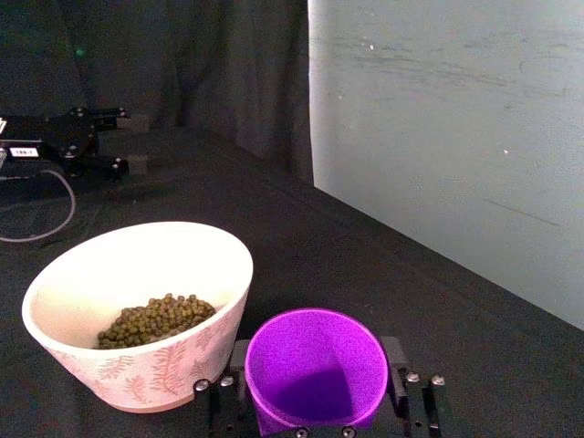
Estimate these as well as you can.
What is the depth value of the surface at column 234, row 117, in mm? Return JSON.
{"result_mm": 914}
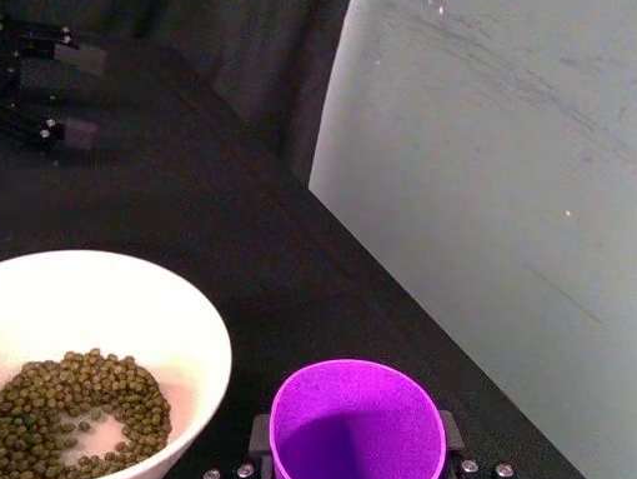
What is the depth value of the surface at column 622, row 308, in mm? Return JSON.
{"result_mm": 578}
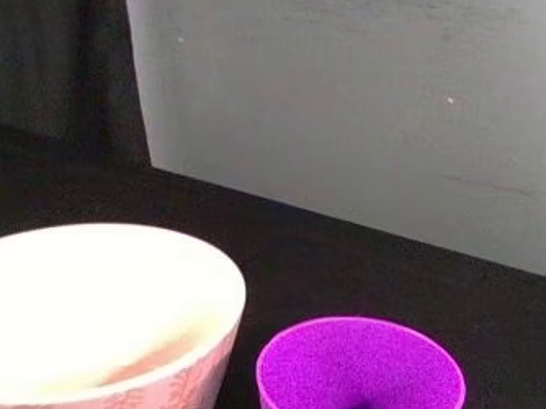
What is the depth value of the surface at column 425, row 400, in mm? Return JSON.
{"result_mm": 210}
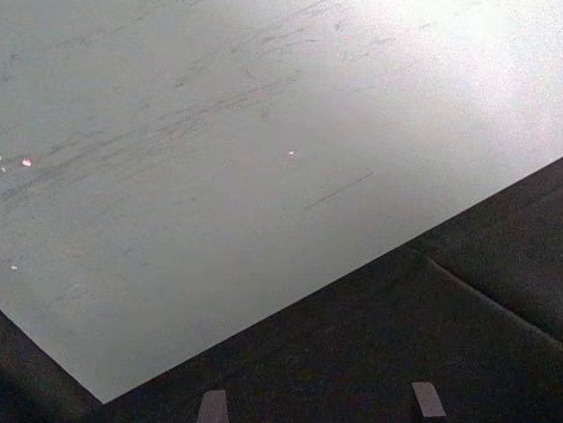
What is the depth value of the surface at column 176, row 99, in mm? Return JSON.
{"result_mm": 627}
